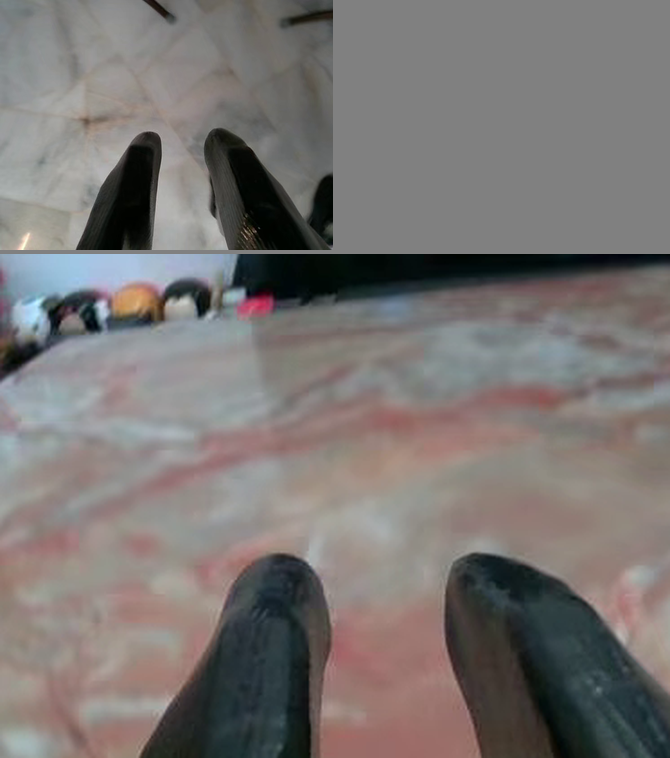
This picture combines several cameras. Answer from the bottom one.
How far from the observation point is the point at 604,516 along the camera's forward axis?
0.332 meters

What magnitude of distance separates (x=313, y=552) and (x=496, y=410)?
19.3cm

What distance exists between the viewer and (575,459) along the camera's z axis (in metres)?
0.387

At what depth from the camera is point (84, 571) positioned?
0.344 m

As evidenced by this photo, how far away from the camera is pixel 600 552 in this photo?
0.305 m

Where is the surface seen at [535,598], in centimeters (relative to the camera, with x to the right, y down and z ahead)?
(2.2, 1.0, 8.0)

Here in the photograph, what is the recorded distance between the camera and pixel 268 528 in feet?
1.181

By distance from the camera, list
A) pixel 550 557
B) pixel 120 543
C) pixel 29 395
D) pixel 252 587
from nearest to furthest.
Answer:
pixel 252 587
pixel 550 557
pixel 120 543
pixel 29 395

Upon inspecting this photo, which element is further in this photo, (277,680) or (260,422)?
(260,422)

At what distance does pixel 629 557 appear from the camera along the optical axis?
30.0 cm

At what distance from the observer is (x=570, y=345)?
0.569 m

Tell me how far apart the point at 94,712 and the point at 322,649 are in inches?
7.69

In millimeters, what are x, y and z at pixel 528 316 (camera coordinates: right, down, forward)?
(173, -169, 663)

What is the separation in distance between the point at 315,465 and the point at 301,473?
0.011 meters

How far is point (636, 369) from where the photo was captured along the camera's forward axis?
0.499m

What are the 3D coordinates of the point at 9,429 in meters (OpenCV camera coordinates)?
(-0.259, -0.060, 0.569)

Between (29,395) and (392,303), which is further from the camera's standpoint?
(392,303)

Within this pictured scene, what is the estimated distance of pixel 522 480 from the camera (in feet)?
1.223

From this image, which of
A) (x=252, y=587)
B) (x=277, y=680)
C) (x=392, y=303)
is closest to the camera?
(x=277, y=680)

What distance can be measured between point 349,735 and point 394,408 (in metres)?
0.299

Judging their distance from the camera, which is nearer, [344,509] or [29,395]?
[344,509]

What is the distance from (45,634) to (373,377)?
0.335 metres
